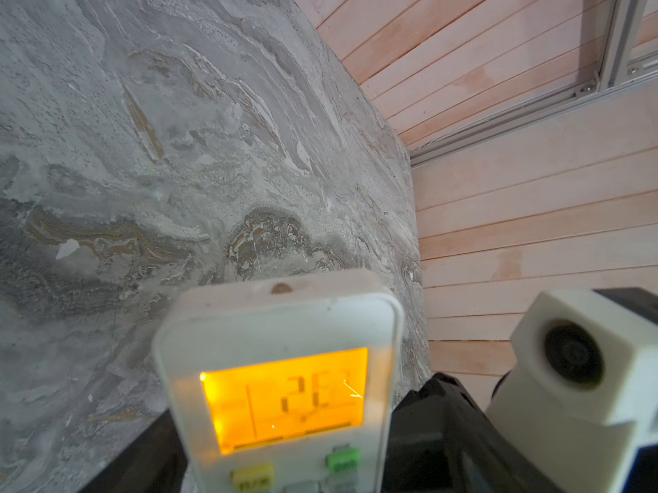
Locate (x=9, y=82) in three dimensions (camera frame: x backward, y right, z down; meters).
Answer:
(-0.141, -0.171, -0.082)

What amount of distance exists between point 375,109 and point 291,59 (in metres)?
0.258

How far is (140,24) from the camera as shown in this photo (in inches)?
8.09

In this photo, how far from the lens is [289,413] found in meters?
0.067

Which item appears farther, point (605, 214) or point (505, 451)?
point (605, 214)

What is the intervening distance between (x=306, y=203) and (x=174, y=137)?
0.156 metres

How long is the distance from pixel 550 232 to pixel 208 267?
663mm

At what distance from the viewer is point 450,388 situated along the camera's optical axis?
14.2 centimetres

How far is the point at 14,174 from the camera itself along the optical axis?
0.136 m

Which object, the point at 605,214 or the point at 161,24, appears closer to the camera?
the point at 161,24

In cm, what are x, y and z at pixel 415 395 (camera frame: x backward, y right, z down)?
(-15.8, 4.9, 8.0)

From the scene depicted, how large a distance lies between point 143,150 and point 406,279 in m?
0.481

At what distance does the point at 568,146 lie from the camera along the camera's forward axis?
602mm

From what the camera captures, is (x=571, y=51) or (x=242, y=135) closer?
(x=242, y=135)

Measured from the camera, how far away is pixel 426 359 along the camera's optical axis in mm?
581

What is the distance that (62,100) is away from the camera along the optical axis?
0.519ft

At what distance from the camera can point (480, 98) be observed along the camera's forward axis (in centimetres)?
62.0
